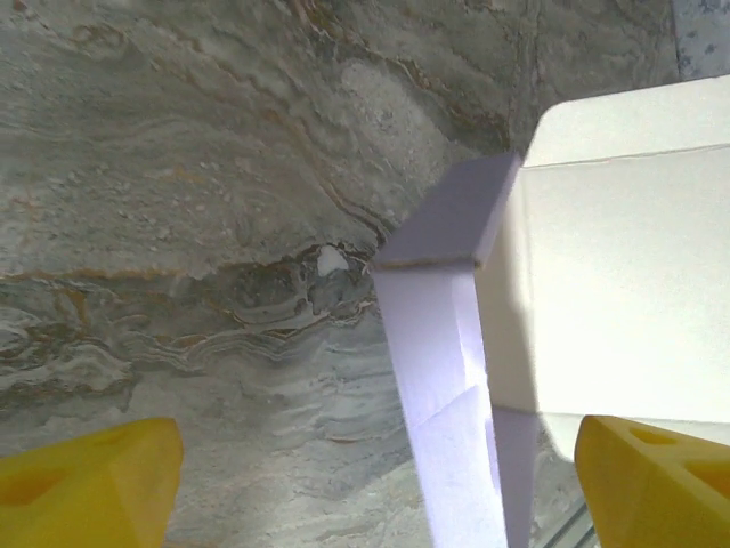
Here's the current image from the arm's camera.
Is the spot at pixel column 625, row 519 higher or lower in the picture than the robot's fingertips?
lower
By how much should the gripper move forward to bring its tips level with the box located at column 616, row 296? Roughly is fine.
~18 centimeters
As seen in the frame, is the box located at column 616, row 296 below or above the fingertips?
above
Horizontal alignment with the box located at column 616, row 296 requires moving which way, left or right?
right
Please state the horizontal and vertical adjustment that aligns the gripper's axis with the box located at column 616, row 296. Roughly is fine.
right 15 centimeters and down 6 centimeters
